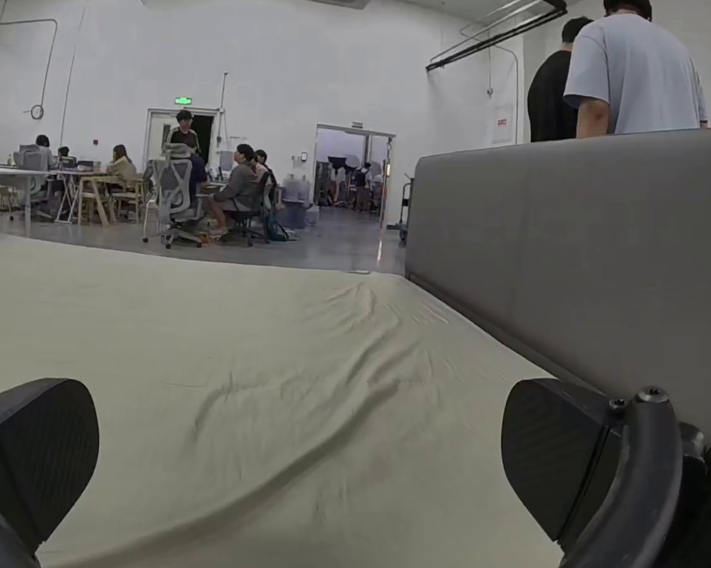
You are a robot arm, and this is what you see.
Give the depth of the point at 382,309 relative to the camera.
Approx. 43.5 inches
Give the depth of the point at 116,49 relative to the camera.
Approx. 196.9 inches
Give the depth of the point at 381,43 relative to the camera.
Approx. 260.9 inches
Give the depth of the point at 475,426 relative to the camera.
Approx. 21.9 inches
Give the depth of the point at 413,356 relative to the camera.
Approx. 31.6 inches
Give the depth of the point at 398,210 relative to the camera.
Approx. 308.8 inches
